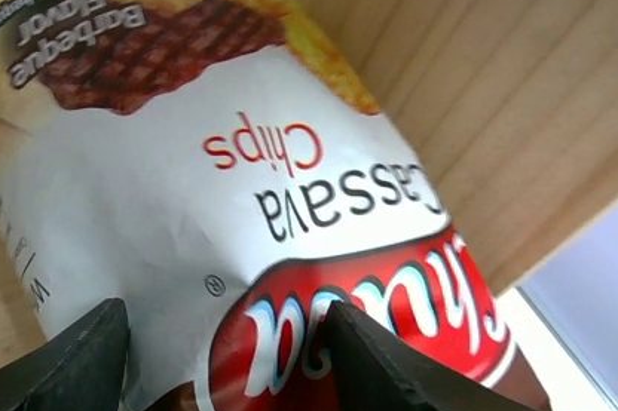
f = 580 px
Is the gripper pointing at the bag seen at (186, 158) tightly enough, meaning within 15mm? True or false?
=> False
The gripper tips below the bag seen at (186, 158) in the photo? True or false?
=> True
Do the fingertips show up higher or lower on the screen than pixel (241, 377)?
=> Higher
